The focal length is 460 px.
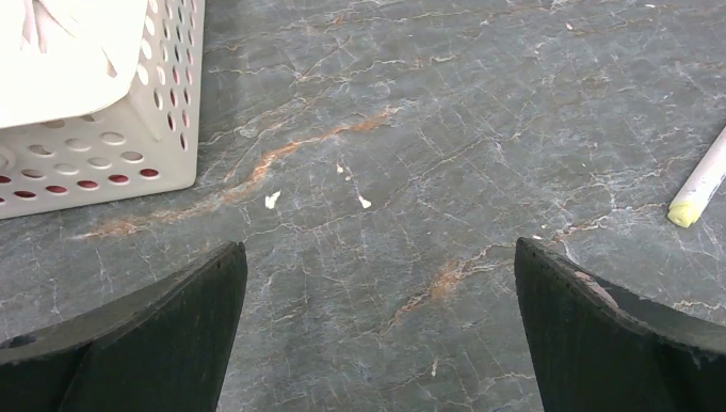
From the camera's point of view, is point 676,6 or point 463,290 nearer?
point 463,290

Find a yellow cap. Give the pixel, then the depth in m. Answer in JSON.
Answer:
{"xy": [684, 212], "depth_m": 0.208}

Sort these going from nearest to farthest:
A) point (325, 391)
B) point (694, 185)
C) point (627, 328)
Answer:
1. point (627, 328)
2. point (325, 391)
3. point (694, 185)

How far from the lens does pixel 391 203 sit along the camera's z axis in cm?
23.3

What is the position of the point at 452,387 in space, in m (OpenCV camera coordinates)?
(0.037, 0.075, 0.190)

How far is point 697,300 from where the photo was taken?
0.647 ft

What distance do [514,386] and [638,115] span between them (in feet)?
0.541

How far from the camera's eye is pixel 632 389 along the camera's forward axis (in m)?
0.078

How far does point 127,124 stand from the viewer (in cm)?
18.6

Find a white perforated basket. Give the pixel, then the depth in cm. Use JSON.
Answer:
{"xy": [86, 151], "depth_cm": 19.9}

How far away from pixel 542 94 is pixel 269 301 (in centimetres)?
18.7

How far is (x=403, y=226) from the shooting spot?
0.226 m

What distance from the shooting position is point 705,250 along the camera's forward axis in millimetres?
208

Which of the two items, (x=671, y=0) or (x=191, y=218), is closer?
(x=191, y=218)

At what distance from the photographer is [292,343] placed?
204mm

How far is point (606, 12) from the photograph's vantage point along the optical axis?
11.29 inches

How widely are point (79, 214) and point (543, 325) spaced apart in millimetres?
230

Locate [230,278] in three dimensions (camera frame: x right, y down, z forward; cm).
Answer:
(-3.8, 2.1, 13.5)

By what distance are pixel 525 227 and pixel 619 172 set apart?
0.062 metres
